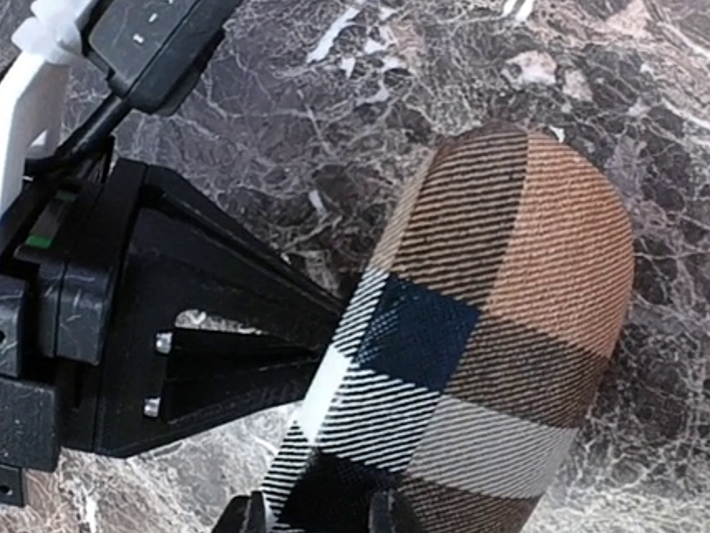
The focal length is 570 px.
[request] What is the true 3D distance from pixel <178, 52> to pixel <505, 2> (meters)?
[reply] ~0.115 meters
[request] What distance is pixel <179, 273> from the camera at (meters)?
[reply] ~0.118 meters
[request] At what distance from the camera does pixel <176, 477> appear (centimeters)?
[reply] ~20.5 centimeters
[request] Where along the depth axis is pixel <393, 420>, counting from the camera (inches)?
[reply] ~3.8 inches
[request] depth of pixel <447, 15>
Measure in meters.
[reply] ~0.175 meters
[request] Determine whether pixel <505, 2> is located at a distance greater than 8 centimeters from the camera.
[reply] yes
